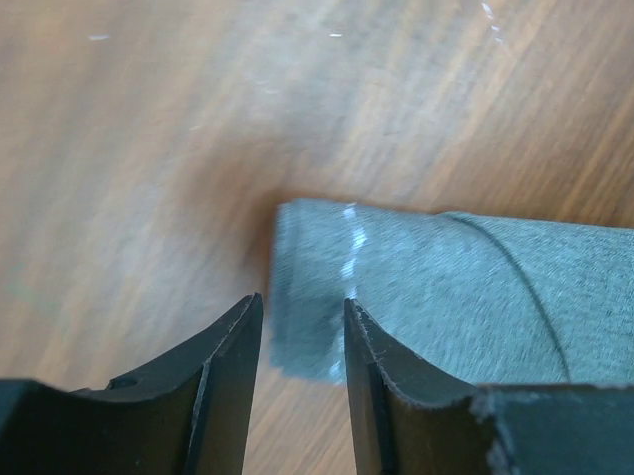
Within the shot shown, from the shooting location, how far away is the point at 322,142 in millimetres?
172

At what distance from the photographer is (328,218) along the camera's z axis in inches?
6.04

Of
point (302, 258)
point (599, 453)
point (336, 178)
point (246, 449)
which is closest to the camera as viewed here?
point (599, 453)

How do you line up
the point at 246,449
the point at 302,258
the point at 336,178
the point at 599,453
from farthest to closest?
the point at 246,449, the point at 336,178, the point at 302,258, the point at 599,453

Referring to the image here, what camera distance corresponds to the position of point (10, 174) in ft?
0.519

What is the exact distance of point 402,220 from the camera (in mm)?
160

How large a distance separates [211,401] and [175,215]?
111mm

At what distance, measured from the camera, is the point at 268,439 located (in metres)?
0.204

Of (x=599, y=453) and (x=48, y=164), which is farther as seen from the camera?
(x=48, y=164)

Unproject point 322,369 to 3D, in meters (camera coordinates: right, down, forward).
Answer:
(0.002, 0.057, 0.167)

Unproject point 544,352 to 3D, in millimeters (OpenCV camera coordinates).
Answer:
(108, 55, 181)

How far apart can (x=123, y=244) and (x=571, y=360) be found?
21.6 cm

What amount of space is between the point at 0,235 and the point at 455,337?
19.8 cm

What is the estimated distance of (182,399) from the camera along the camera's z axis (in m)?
0.061

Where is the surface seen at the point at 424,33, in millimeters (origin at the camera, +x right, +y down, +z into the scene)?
(47, -88, 168)

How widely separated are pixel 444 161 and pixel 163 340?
0.515ft

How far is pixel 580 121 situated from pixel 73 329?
0.259 meters

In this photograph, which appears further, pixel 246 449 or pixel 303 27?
pixel 246 449

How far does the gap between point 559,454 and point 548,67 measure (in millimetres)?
198

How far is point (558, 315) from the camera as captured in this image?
6.94 inches

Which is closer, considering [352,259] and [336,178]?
[352,259]

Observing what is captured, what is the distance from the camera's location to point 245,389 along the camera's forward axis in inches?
4.42

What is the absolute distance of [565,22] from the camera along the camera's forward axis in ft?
0.574
